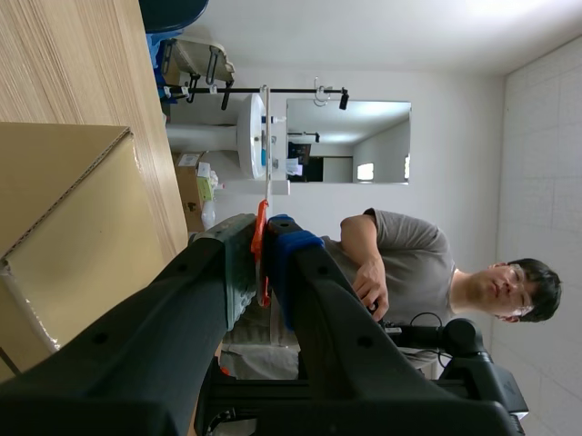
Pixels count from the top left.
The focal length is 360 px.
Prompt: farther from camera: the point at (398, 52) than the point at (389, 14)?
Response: yes

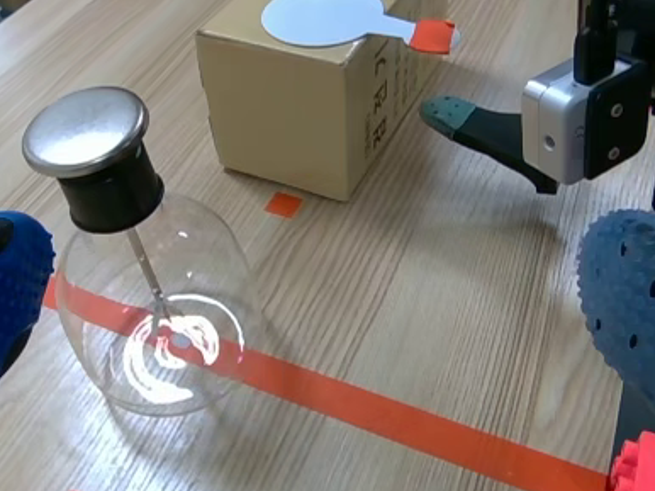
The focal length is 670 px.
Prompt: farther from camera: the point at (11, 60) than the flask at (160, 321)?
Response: yes

